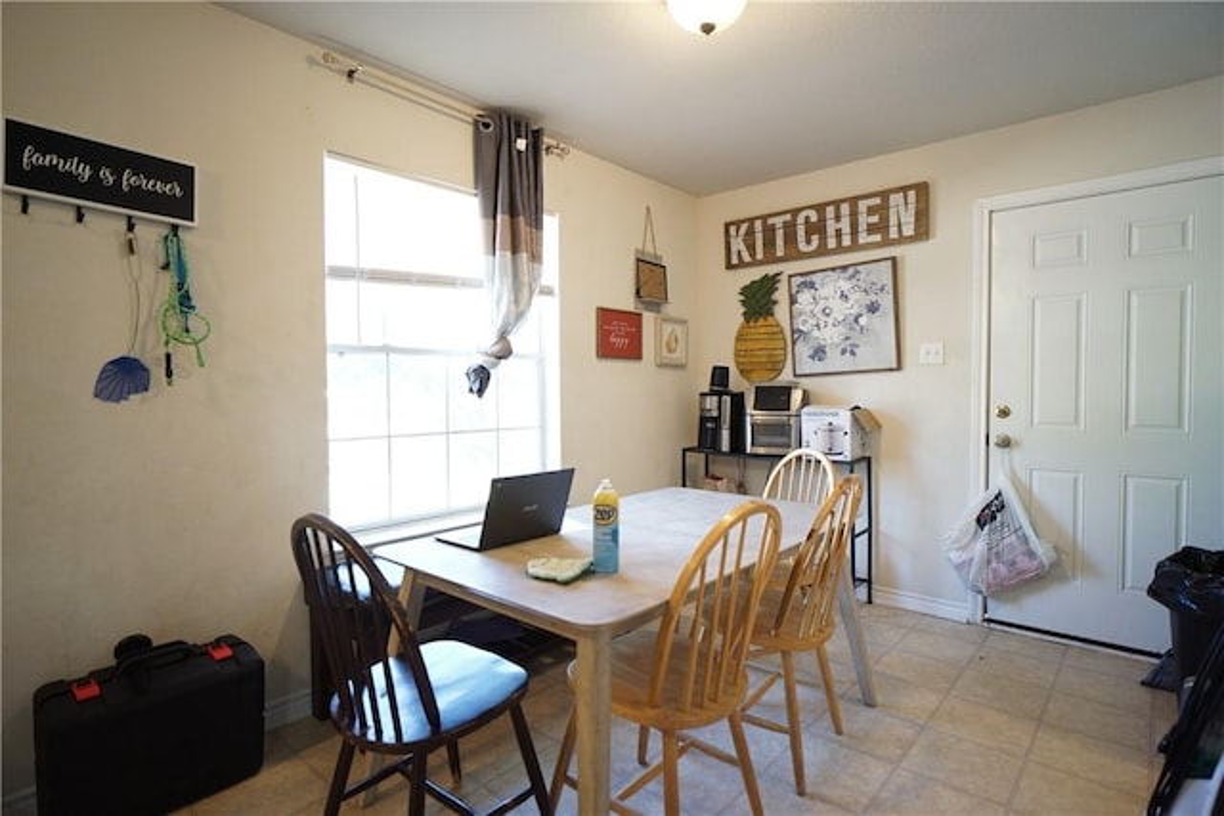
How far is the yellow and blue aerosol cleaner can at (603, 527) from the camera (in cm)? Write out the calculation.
Endpoints: (605, 479), (605, 575)
Physical size ≈ 23.6 cm
Size in the image = 575 - 479 = 96 px
Focal length ≈ 600 px
Depth = focal length * physical size / size in the image = 600 * 23.6 / 96 = 147.5 cm
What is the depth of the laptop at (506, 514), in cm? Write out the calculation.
Endpoints: (436, 537), (565, 511)
Physical size ≈ 38.0 cm
Size in the image = sqrt((565 - 436)^2 + (537 - 511)^2) = 132 px
Depth = focal length * physical size / size in the image = 600 * 38.0 / 132 = 172.7 cm
